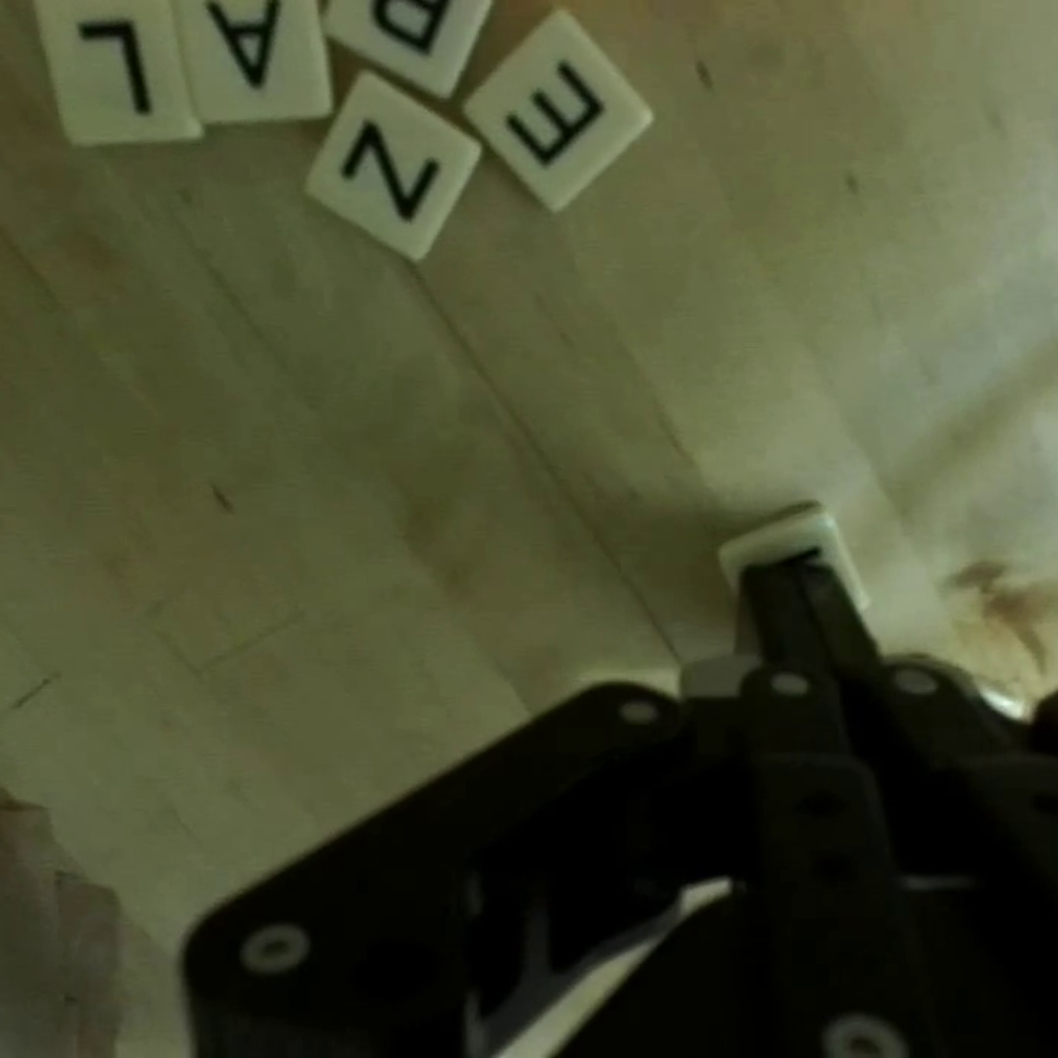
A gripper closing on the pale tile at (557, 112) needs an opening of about 19 mm.
